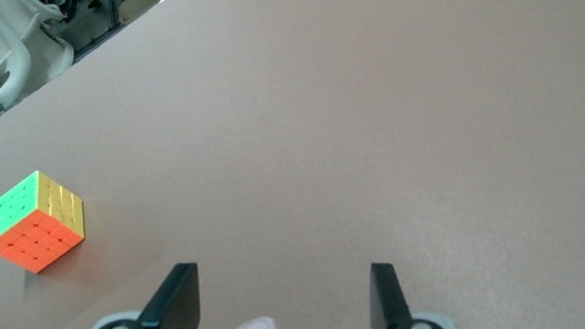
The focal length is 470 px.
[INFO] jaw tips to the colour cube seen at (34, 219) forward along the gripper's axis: 0.260 m
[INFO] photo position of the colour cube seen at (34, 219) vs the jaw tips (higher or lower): higher
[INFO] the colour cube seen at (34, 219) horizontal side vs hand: left
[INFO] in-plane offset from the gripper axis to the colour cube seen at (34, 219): 0.244 m to the left; 0.045 m down
